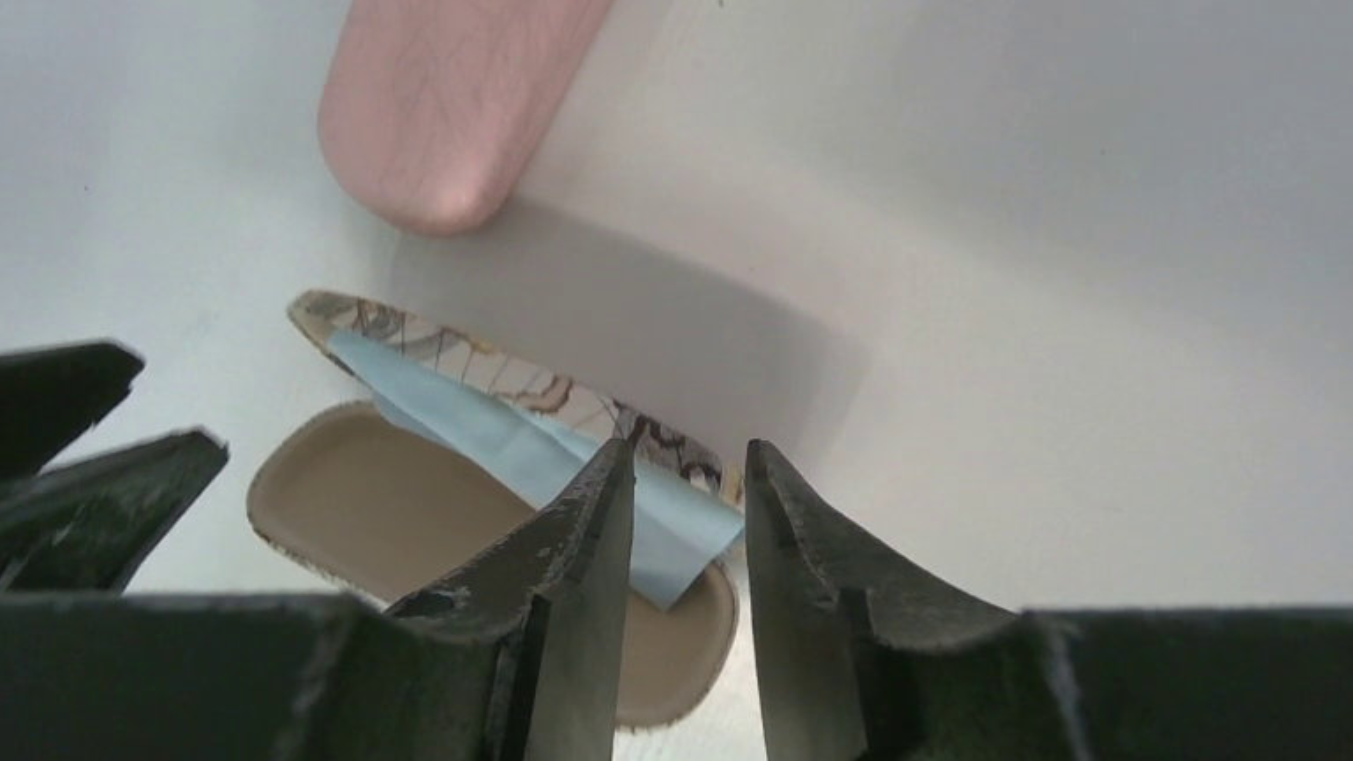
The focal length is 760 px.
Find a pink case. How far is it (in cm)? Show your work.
Pixel: (474, 14)
Endpoints: (353, 2), (557, 105)
Size in the image = √((557 − 353)² + (105 − 2)²) = 229 px
Actual size ≈ 6.4 cm
Distance from the camera = focal length × actual size ÷ size in the image = 760 × 6.4 ÷ 229 = 21.2 cm
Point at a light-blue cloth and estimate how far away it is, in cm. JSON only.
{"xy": [527, 450], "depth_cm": 23.5}
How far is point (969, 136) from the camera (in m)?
0.211
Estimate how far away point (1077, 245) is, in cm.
20.7
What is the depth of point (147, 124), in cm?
29.1
